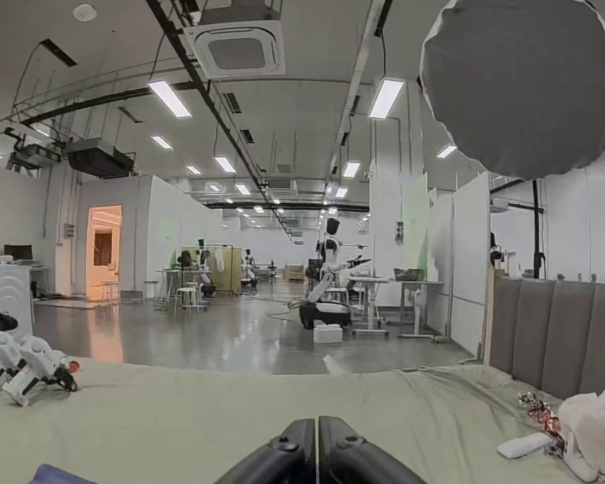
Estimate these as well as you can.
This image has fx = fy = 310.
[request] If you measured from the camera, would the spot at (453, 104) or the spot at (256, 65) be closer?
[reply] the spot at (453, 104)
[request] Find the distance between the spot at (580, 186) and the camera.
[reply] roughly 18.0 feet
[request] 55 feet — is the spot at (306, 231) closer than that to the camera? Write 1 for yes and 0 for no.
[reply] 1
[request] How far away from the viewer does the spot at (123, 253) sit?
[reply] roughly 21.6 feet
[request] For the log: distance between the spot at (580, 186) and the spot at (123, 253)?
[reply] roughly 36.3 feet
